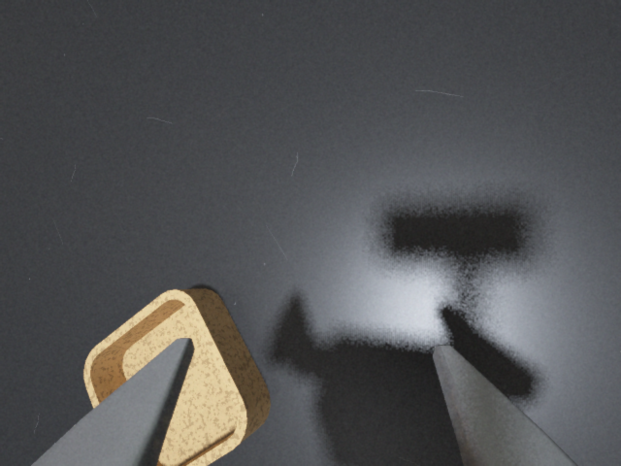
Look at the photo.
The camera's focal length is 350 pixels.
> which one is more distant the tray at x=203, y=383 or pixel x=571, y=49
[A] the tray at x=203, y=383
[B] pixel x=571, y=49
A
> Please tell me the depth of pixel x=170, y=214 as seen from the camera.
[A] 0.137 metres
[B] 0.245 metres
B
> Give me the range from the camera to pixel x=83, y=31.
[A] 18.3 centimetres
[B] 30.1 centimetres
B
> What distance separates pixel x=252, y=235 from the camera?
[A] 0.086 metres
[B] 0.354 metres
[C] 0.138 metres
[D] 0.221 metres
D
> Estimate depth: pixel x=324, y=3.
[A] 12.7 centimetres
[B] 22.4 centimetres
B
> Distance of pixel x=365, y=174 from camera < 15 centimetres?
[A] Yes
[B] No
B
